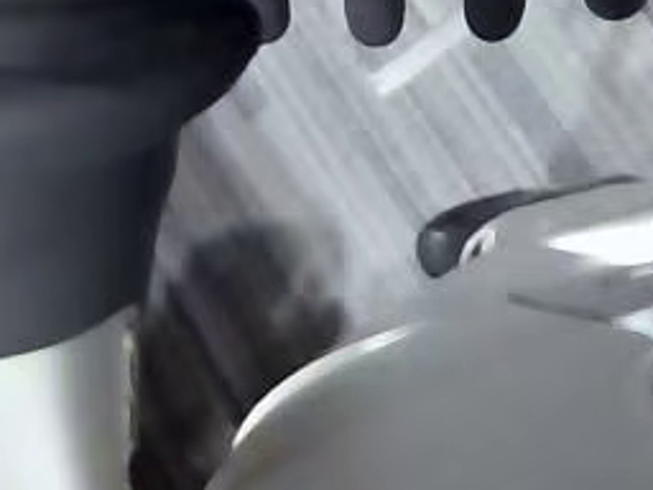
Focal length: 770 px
farther from camera (the spot at x=75, y=287 vs the spot at x=292, y=282): The spot at x=292, y=282
estimated depth of the spot at x=450, y=103: 58.3 centimetres
camera range to the spot at x=269, y=98: 62.7 centimetres
camera range to the spot at x=618, y=394: 18.5 centimetres
closer: the spot at x=445, y=445 or the spot at x=1, y=424: The spot at x=1, y=424
straight-line distance the spot at x=292, y=282 to the spot at x=269, y=98: 15.1 centimetres
